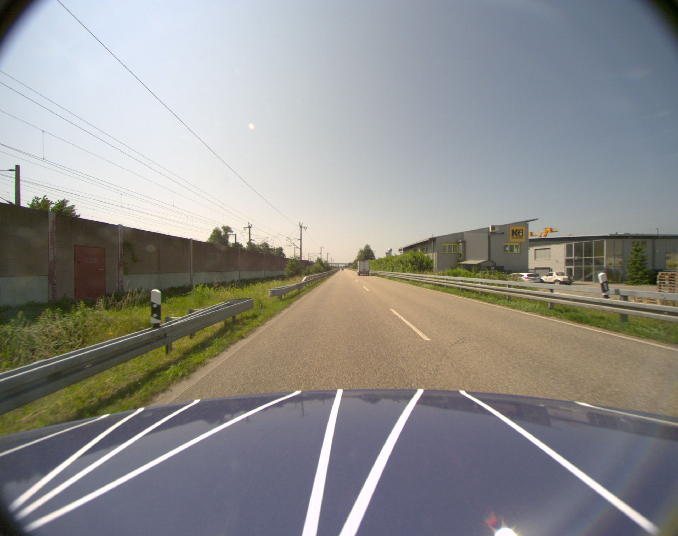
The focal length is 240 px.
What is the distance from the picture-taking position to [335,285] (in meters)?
22.7

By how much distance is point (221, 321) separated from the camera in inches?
231

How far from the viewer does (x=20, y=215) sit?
24.5 ft

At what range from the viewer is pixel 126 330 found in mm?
6166

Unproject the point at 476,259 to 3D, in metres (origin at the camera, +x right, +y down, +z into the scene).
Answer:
(17.57, -1.43, 30.66)

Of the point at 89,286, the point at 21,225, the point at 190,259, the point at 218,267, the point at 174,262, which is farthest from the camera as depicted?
the point at 218,267

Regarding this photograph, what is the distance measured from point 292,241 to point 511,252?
141ft

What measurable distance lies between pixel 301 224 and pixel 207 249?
133ft

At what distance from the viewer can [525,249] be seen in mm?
31995

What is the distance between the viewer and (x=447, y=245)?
1269 inches

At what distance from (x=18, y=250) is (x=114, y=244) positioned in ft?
10.3

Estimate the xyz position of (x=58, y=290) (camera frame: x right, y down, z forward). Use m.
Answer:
(-9.97, 0.72, 8.43)

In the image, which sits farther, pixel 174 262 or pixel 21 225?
pixel 174 262

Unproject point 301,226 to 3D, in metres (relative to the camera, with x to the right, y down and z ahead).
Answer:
(-9.45, -10.65, 57.86)

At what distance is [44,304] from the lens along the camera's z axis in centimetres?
803

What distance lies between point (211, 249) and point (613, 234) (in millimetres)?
47854

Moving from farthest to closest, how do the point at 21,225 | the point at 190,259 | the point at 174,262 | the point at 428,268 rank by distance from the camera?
1. the point at 428,268
2. the point at 190,259
3. the point at 174,262
4. the point at 21,225

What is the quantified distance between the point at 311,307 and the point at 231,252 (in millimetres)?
14235

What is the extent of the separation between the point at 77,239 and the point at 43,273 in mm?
1598

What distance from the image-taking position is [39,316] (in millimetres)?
7437

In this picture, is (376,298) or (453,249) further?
(453,249)

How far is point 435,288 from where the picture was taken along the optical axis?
1576 cm

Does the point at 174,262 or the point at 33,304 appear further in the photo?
the point at 174,262
